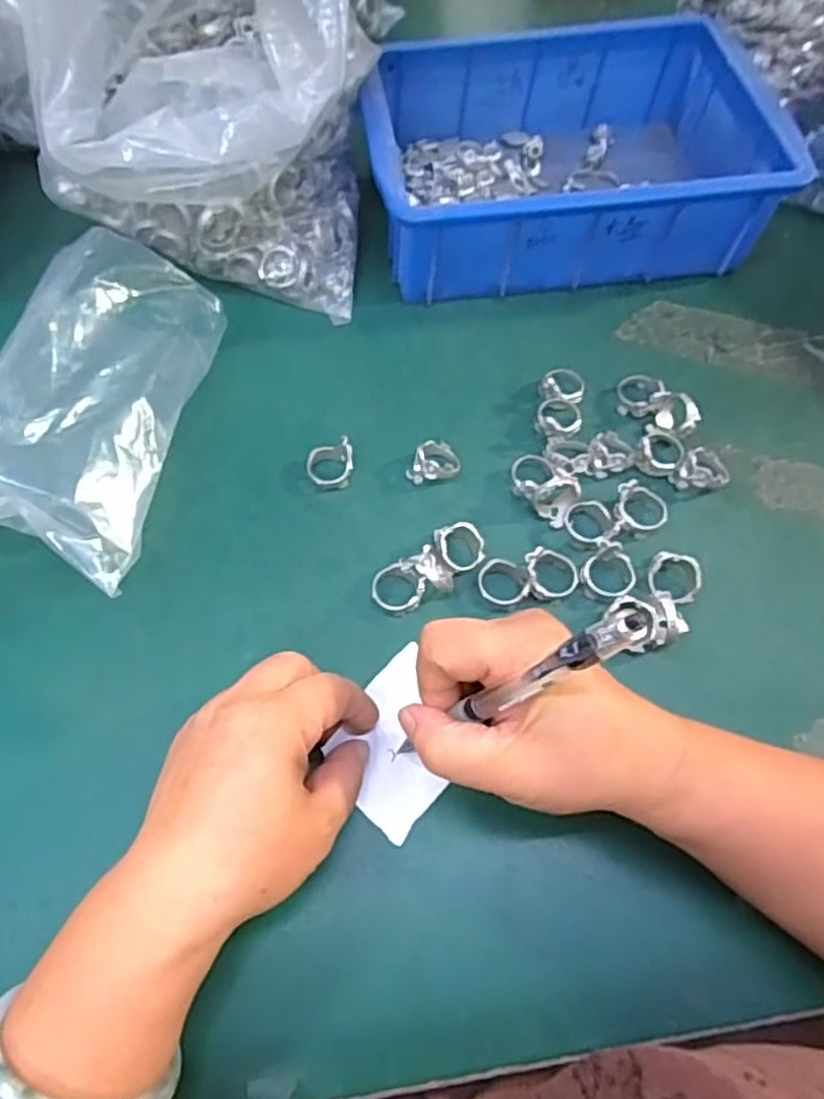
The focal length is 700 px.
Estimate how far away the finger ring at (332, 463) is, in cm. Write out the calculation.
Edge pixels: (344, 435), (344, 488)
Actual size: about 2.9 cm
Size in the image = 488 - 435 = 53 px
Distance from the camera = focal length * actual size / size in the image = 700 * 2.9 / 53 = 38.3 cm
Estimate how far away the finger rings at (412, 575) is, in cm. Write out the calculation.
Edge pixels: (374, 602), (444, 563)
Actual size: about 4.0 cm
Size in the image = sqrt((444 - 374)^2 + (602 - 563)^2) = 80 px
Distance from the camera = focal length * actual size / size in the image = 700 * 4.0 / 80 = 35.0 cm
